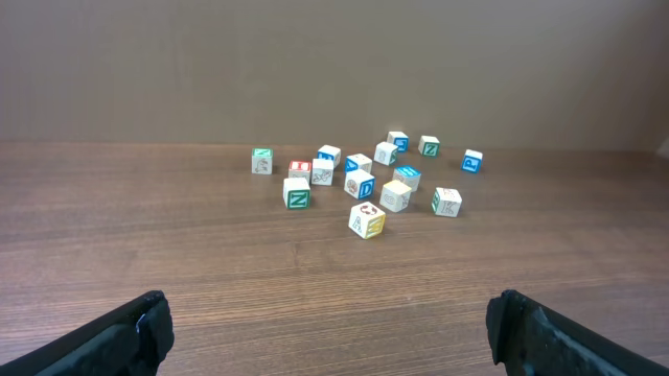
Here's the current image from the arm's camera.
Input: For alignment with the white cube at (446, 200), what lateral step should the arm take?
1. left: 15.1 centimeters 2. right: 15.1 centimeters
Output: 2. right: 15.1 centimeters
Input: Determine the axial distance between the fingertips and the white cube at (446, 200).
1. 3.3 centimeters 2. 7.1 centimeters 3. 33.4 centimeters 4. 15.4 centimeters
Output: 3. 33.4 centimeters
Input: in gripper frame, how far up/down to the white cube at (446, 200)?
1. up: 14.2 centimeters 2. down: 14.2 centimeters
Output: 2. down: 14.2 centimeters
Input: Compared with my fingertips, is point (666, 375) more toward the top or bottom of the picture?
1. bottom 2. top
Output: 1. bottom
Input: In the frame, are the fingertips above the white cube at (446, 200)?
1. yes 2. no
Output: 2. no
